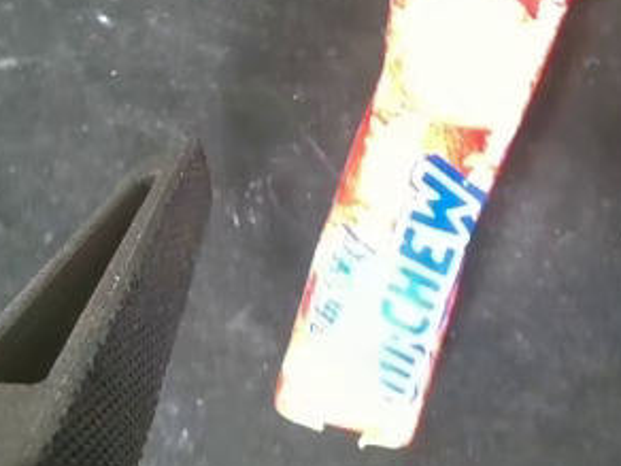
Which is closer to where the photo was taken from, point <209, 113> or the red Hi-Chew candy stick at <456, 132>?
The red Hi-Chew candy stick at <456, 132>.

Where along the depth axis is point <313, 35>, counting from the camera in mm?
124 millimetres.

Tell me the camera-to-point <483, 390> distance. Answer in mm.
152 millimetres.

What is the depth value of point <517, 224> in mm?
133 millimetres.

